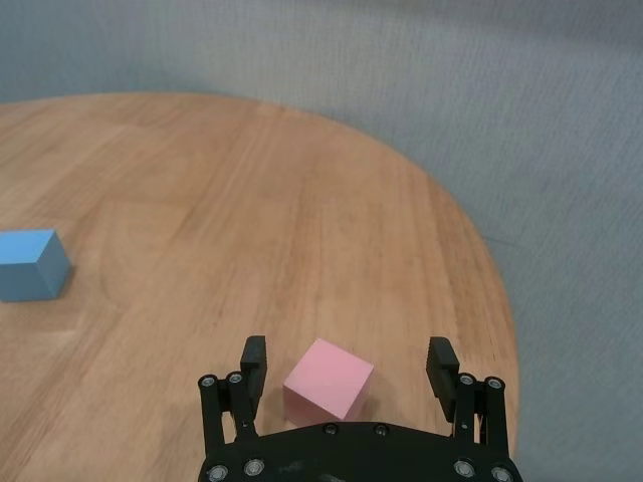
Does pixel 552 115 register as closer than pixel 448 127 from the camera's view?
Yes

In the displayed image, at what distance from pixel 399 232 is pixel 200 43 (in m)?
0.366

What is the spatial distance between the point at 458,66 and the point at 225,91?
28.9 cm

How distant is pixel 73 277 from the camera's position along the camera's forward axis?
251 mm

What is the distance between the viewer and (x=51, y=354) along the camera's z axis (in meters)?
0.208

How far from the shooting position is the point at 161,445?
17.6cm

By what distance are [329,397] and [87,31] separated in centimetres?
60.5

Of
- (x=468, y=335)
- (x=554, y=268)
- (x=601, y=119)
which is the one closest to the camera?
(x=468, y=335)

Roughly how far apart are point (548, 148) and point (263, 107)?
0.324 m

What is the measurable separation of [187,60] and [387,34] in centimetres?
26.2

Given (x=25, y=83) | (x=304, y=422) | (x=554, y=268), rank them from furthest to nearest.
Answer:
(x=25, y=83) > (x=554, y=268) > (x=304, y=422)

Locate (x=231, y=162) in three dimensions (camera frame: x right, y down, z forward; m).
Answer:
(-0.086, -0.077, 0.378)

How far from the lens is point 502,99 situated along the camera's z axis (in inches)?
15.79

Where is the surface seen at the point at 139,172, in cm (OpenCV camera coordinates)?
(-16.3, -6.4, 35.4)

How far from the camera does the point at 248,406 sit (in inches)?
4.98

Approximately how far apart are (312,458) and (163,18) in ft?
1.774

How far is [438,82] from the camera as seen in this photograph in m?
0.414

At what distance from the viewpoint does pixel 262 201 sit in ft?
1.082

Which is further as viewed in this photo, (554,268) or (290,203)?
(554,268)

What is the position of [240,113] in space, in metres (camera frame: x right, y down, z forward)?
(-0.095, -0.153, 0.466)

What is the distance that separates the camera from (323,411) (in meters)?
0.163

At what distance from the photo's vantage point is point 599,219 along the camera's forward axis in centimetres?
43.4

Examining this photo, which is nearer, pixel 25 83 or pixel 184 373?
pixel 184 373
